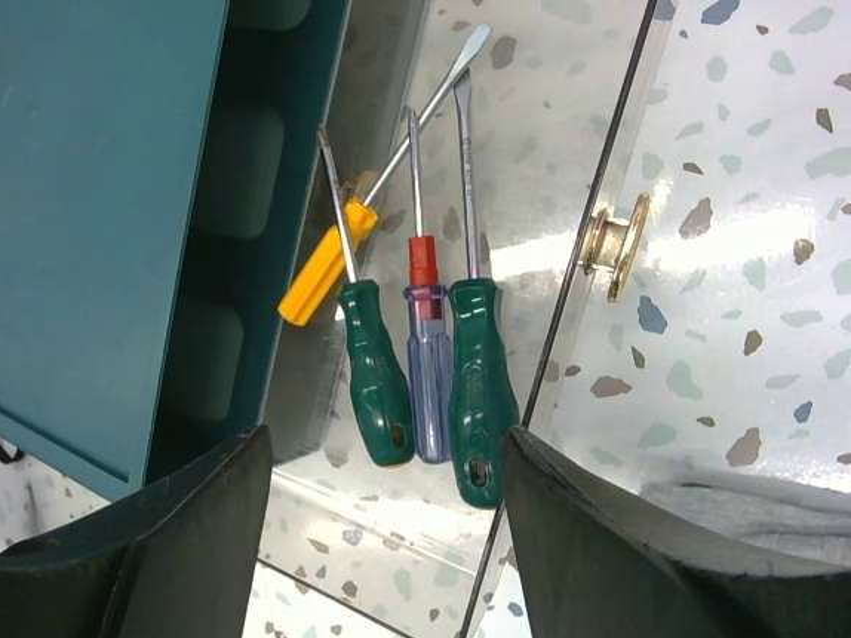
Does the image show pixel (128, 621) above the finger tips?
No.
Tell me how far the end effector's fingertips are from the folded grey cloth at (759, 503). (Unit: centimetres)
It's 22.6 centimetres.
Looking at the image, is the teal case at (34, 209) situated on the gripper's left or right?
Confirmed: left.
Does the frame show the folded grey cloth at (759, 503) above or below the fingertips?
The folded grey cloth at (759, 503) appears below the fingertips in the frame.
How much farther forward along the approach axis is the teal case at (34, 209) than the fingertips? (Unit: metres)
0.158 metres forward.
